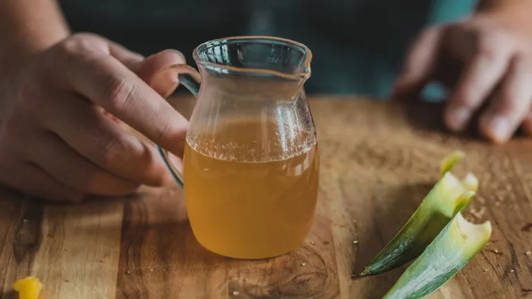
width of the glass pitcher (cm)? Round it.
About 8 centimetres.

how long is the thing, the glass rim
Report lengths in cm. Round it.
Probably 6 centimetres.

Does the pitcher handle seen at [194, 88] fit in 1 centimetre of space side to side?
no

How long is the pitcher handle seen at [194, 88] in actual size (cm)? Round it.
It's about 6 centimetres long.

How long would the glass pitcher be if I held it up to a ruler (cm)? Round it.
I make the glass pitcher about 12 centimetres.

